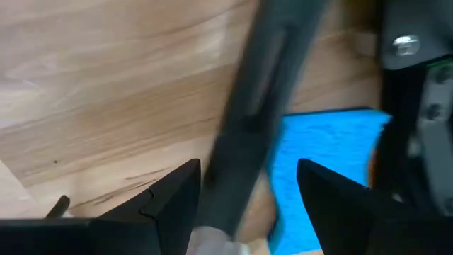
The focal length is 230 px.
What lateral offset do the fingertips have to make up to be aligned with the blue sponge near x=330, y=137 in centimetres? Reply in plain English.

Around 5.3 centimeters right.

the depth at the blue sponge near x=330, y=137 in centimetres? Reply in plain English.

I'd estimate 14.6 centimeters.

